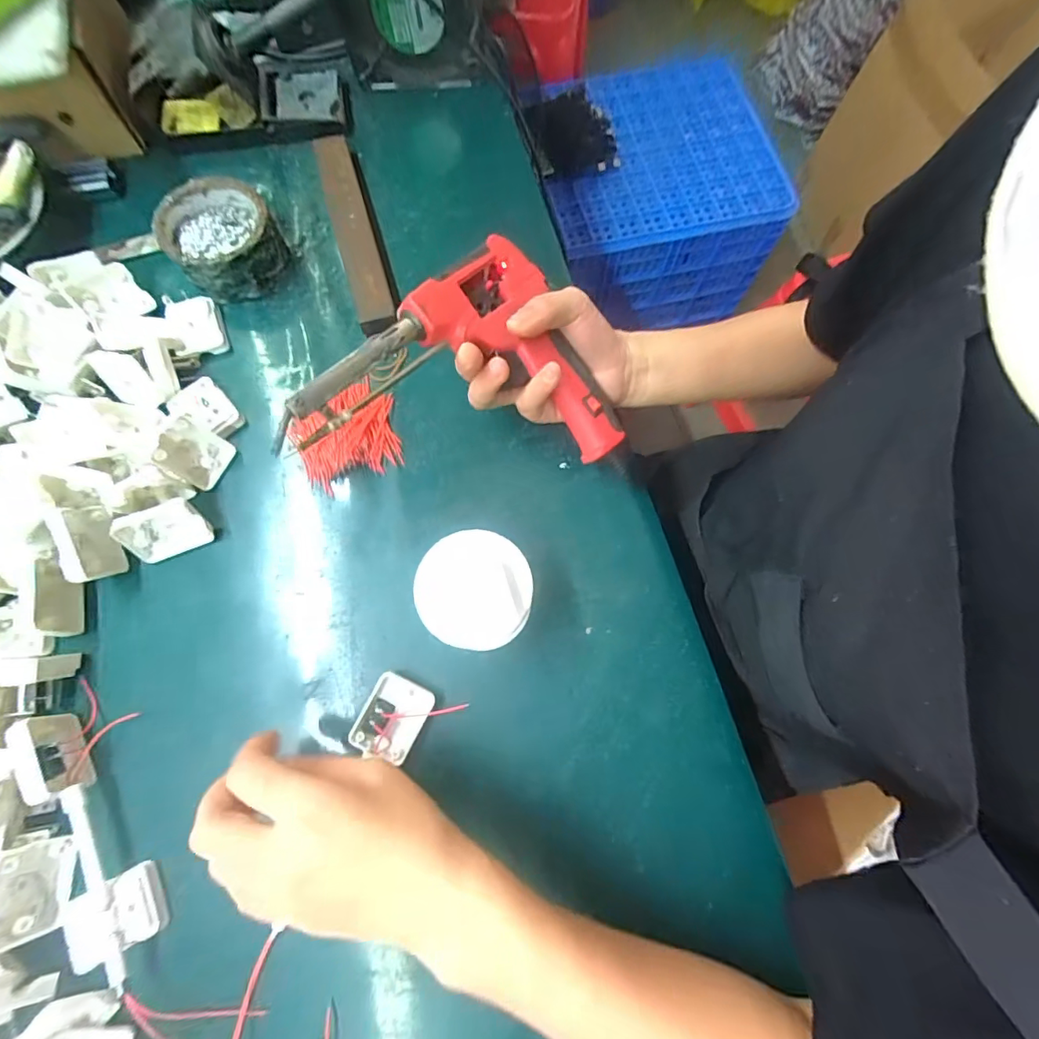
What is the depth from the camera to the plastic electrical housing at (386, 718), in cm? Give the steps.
Edge pixels: (409, 679), (367, 757)
Physical size parallel to the image plane ~ 5.6 cm
Size in pixels = sqrt((409 - 367)**2 + (757 - 679)**2) = 89 px
Focal length ~ 500 px
Distance = focal length * physical size / size in pixels = 500 * 5.6 / 89 = 31.5 cm
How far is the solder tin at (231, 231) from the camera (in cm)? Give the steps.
Edge pixels: (173, 190), (274, 288)
Physical size parallel to the image plane ~ 11.2 cm
Size in pixels = sqrt((274 - 173)**2 + (288 - 190)**2) = 141 px
Distance = focal length * physical size / size in pixels = 500 * 11.2 / 141 = 39.7 cm
